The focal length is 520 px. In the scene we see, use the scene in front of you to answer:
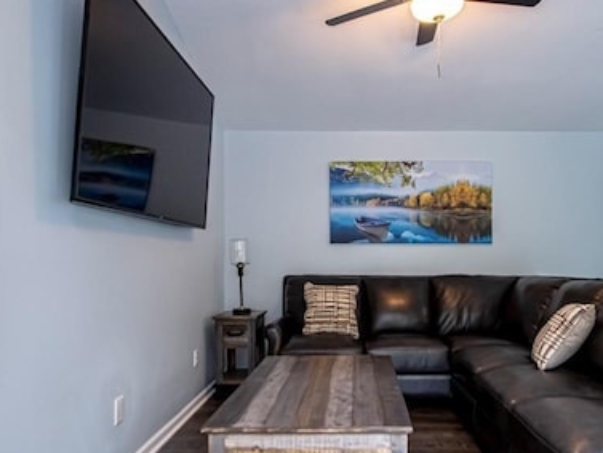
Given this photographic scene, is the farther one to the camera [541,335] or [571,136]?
[571,136]

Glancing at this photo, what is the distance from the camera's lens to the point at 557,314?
276 centimetres

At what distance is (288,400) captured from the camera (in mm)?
2064

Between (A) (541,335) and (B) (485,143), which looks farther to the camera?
(B) (485,143)

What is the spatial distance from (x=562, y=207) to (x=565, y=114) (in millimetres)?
825

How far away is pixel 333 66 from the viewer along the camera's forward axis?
3883 millimetres

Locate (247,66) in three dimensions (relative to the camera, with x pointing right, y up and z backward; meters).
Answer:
(-0.38, 1.15, -3.91)

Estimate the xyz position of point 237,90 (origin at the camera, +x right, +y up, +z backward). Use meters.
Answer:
(-0.49, 1.05, -4.21)

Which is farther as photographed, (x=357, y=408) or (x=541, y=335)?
(x=541, y=335)

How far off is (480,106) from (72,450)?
150 inches

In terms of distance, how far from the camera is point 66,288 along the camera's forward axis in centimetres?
204

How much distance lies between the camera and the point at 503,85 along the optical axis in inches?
160

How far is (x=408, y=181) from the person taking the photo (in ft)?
15.4

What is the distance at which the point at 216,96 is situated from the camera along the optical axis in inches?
169

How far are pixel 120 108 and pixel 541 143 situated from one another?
3823 millimetres

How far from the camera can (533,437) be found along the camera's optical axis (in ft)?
6.11

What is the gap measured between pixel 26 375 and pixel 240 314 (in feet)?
7.49

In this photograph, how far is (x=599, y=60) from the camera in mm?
3733

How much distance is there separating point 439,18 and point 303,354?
7.20 feet

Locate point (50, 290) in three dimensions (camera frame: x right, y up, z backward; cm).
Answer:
(-91, -24, -194)

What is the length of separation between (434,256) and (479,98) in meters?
1.39

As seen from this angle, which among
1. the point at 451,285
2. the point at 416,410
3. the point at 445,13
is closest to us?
the point at 445,13

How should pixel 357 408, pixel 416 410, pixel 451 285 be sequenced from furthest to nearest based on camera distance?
1. pixel 451 285
2. pixel 416 410
3. pixel 357 408
